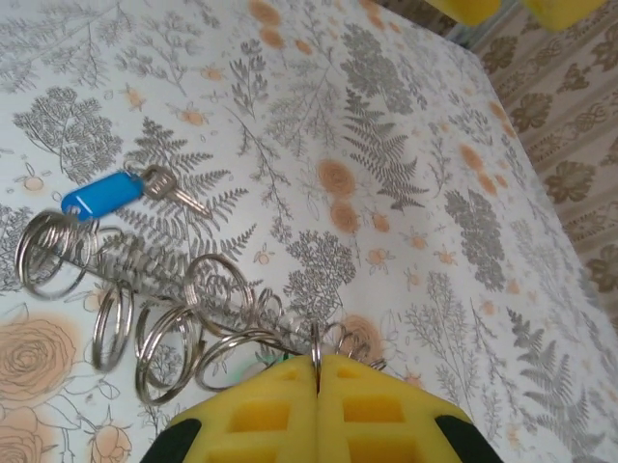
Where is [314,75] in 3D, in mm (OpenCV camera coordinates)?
(3, -166, 402)

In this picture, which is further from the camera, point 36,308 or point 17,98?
point 17,98

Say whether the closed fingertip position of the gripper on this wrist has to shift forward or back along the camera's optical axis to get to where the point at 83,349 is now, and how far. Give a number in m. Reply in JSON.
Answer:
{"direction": "forward", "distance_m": 0.096}

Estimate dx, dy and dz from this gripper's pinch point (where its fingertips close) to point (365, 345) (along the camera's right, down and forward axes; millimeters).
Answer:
(38, 48, 181)

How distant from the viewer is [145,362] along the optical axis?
197 mm

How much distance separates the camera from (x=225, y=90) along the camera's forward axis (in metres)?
0.326

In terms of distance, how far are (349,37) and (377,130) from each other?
0.517ft

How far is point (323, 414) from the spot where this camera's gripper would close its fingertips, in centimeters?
2.9

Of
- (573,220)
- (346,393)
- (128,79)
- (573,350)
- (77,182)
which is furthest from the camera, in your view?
(573,220)

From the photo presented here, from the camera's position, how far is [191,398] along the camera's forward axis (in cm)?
20.3

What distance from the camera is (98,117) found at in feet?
0.835

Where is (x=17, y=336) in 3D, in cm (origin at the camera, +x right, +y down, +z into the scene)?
(-14.1, 5.0, 17.9)

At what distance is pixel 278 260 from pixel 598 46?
59.9 centimetres

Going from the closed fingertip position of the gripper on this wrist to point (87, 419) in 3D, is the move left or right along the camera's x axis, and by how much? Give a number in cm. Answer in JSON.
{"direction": "left", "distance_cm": 10.8}

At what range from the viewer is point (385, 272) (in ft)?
1.043

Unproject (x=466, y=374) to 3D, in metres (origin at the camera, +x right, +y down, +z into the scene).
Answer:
(0.128, 0.118, 0.309)

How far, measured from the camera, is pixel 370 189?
14.08 inches

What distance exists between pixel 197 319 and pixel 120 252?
0.060m

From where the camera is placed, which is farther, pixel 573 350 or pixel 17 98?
pixel 573 350

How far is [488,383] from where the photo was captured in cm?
31.6

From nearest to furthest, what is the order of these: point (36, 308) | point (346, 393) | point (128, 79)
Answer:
1. point (346, 393)
2. point (36, 308)
3. point (128, 79)

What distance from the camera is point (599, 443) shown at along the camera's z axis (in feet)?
1.146

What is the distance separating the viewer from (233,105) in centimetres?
32.1

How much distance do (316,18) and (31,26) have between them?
0.307 meters

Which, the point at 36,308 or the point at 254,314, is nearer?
the point at 36,308

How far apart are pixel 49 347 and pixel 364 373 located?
177mm
